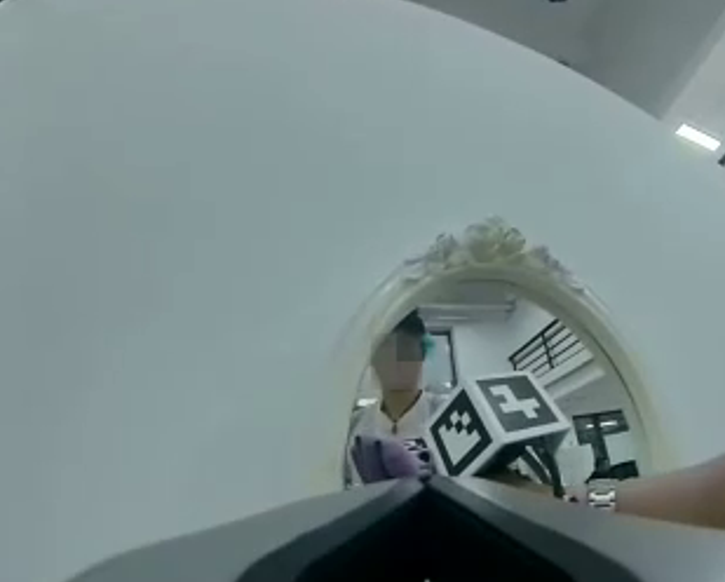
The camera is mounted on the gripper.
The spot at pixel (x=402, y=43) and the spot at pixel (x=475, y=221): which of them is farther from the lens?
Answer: the spot at pixel (x=402, y=43)
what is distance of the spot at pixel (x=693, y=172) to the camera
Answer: 91.9 cm
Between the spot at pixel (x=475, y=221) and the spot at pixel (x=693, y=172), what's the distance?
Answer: 108.5 cm
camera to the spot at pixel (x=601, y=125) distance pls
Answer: 90.6 cm
